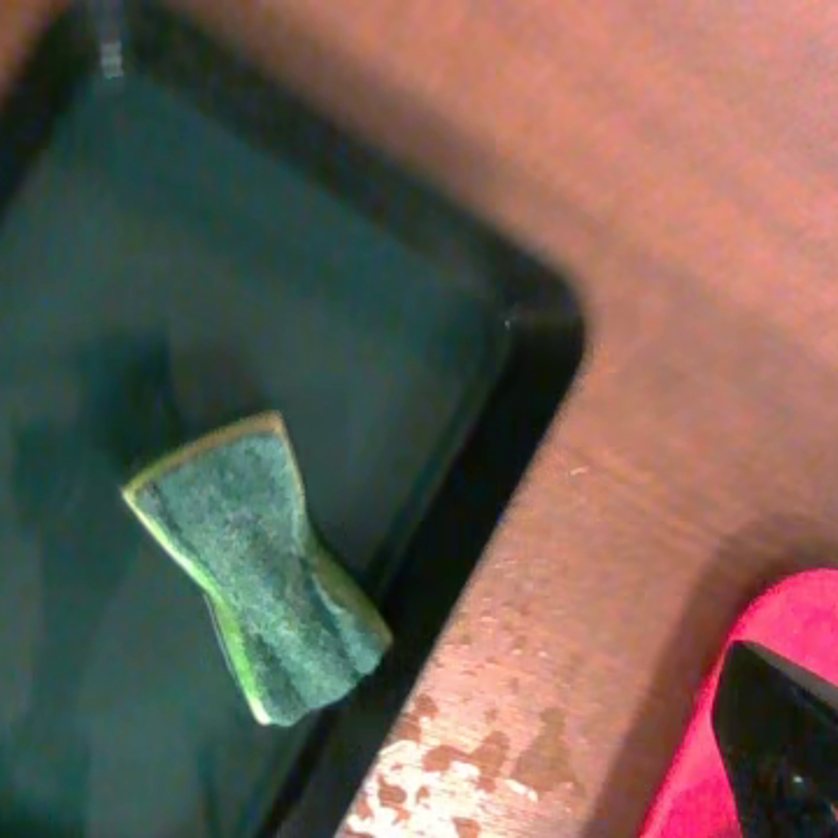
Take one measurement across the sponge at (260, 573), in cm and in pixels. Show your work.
True size: about 9.4 cm
Edge pixels: (195, 444), (327, 703)
Size in pixels = sqrt((327 - 195)^2 + (703 - 444)^2) = 291 px
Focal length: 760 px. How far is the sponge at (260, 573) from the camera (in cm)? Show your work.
Depth = focal length * true size / size in pixels = 760 * 9.4 / 291 = 24.5 cm
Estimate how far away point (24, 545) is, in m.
0.242
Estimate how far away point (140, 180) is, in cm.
24.3
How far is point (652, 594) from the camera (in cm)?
31.3
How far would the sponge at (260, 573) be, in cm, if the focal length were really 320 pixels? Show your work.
Depth = focal length * true size / size in pixels = 320 * 9.4 / 291 = 10.3 cm
